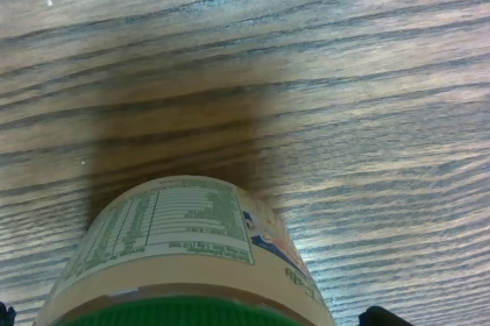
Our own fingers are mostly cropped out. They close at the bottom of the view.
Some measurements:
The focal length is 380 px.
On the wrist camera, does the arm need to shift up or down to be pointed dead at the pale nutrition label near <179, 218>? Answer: up
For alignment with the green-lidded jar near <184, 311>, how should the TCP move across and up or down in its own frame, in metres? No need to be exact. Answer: 0.00 left / 0.03 up
